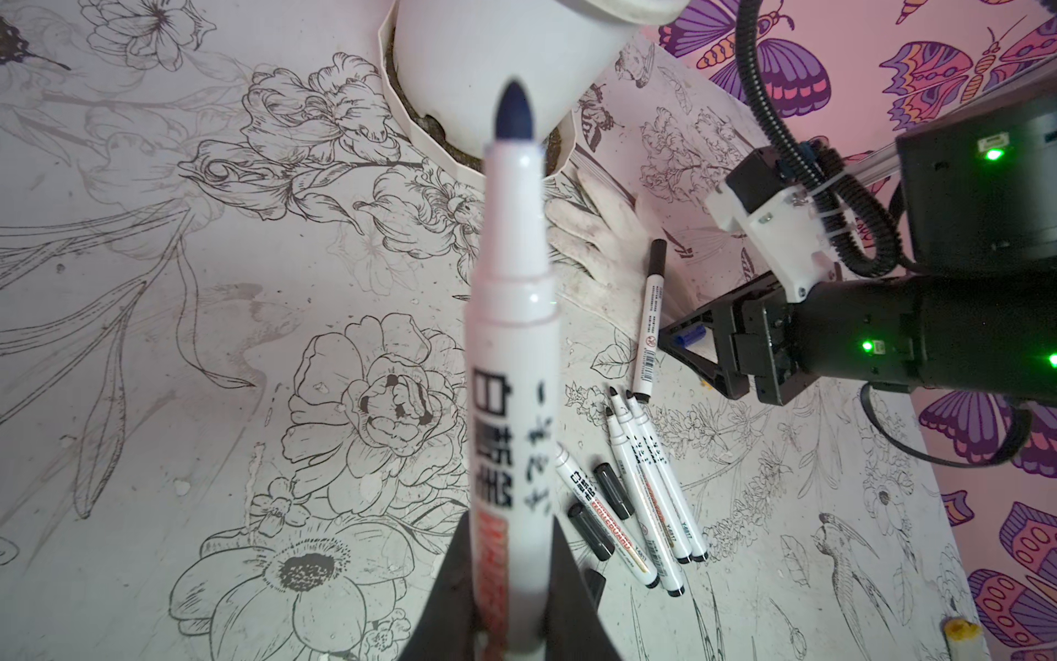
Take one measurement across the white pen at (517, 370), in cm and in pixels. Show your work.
Physical size ≈ 1.3 cm
Edge pixels: (467, 370), (559, 370)
Size in pixels = 559 - 467 = 92 px
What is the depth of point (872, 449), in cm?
45.5
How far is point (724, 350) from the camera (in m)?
0.25
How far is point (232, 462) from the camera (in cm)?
17.4
